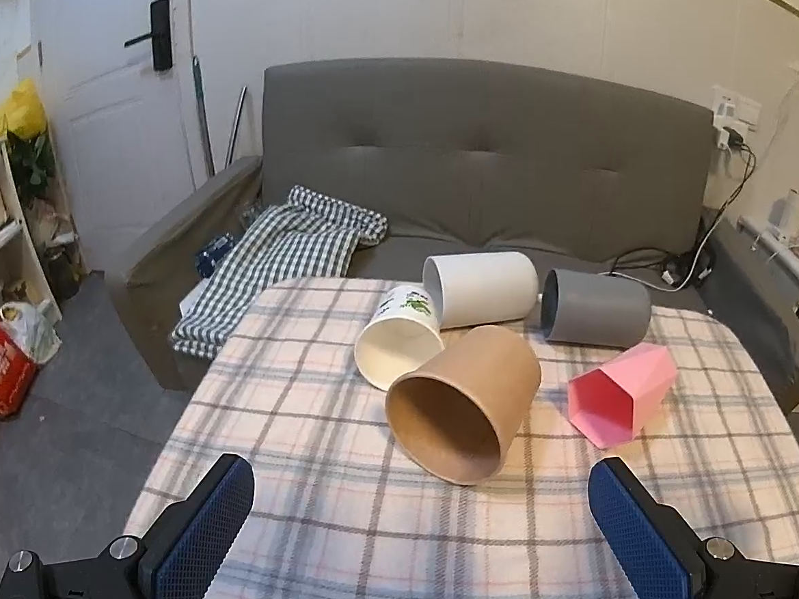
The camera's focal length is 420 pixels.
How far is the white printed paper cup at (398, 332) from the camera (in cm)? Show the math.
Actual span ≈ 7.6 cm
Edge pixels: (355, 362), (433, 308)
Span in pixels = √((433 − 355)² + (362 − 308)²) = 95 px
Distance = focal length × actual span / span in pixels = 420 × 7.6 / 95 = 33.6 cm
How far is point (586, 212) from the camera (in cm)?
91.4
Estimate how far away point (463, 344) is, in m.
0.287
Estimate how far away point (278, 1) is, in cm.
79.3
